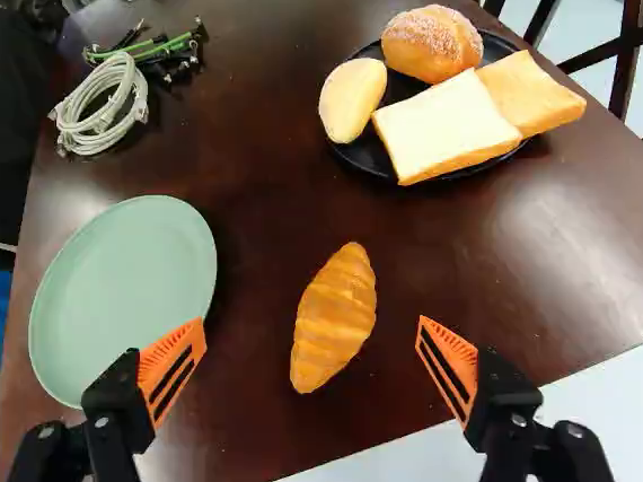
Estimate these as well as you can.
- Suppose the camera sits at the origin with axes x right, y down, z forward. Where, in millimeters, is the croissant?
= 21, 44, 220
